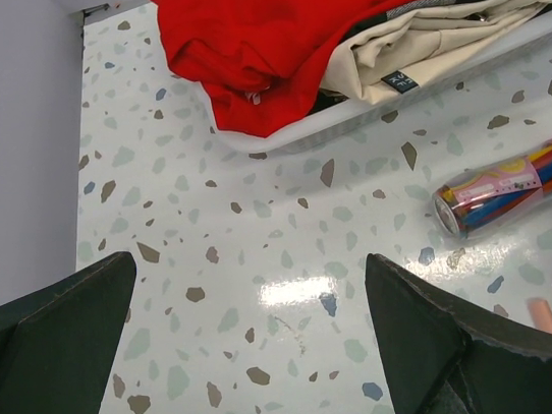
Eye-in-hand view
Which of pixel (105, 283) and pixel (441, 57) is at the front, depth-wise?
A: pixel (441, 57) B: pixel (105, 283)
B: pixel (105, 283)

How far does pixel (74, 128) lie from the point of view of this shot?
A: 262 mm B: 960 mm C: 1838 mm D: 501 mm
D: 501 mm

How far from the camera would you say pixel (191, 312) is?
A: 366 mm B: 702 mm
A: 366 mm

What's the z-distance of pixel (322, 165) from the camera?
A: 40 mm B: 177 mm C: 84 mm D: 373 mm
D: 373 mm

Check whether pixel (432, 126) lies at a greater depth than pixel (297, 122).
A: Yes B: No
A: Yes

